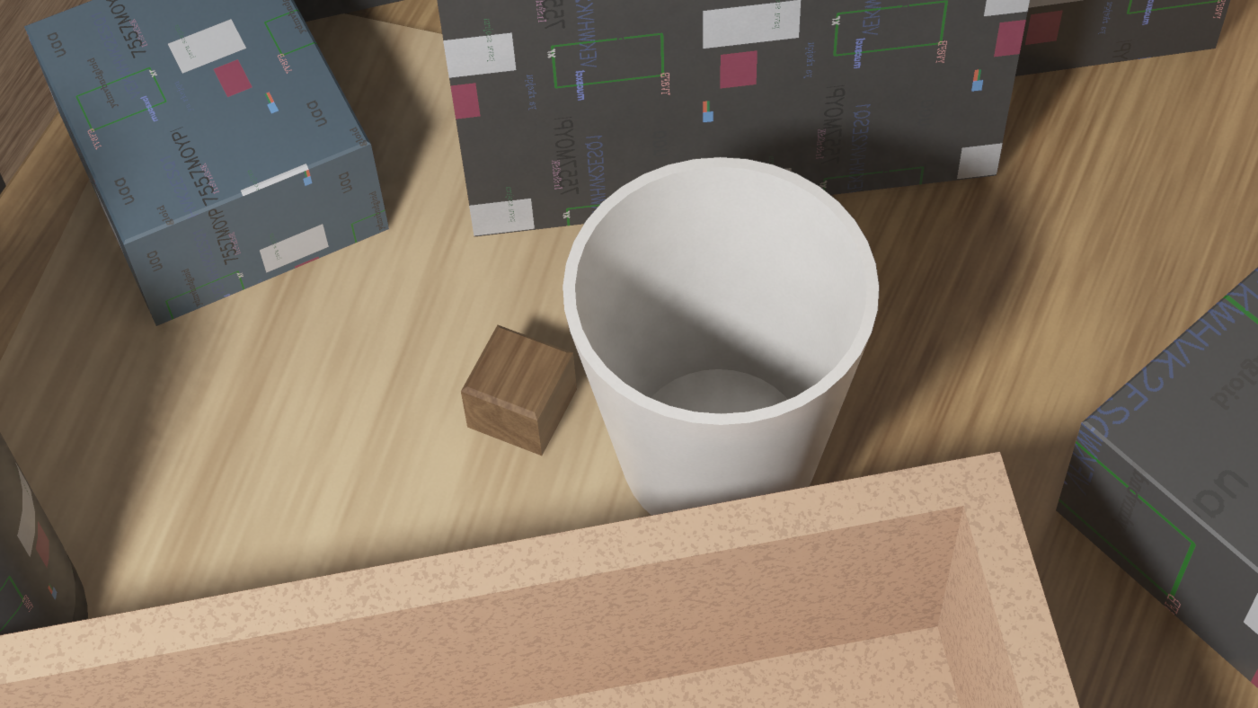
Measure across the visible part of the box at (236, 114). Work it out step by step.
True size ≈ 7.5 cm
Edges: (88, 176), (332, 75)
Apparent size = sqrt((332 - 88)^2 + (176 - 75)^2) = 264 px
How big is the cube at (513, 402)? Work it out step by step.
True size ≈ 3.1 cm
Edges: (499, 439), (538, 339)
Apparent size = sqrt((538 - 499)^2 + (439 - 339)^2) = 107 px
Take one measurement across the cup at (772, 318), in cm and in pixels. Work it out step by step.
True size ≈ 7.5 cm
Edges: (579, 354), (877, 300)
Apparent size = sqrt((877 - 579)^2 + (354 - 300)^2) = 303 px
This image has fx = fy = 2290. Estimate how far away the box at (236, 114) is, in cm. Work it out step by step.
Distance = focal length * true size / apparent size = 2290 * 7.5 / 264 = 65.1 cm
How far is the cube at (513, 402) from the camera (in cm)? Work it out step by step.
Distance = focal length * true size / apparent size = 2290 * 3.1 / 107 = 66.3 cm
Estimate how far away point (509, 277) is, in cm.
67.7
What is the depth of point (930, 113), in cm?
65.8
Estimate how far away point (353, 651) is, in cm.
55.9
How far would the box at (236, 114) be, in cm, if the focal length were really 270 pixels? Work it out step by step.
Distance = focal length * true size / apparent size = 270 * 7.5 / 264 = 7.7 cm
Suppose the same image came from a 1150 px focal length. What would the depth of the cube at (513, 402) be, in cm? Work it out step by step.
Distance = focal length * true size / apparent size = 1150 * 3.1 / 107 = 33.3 cm
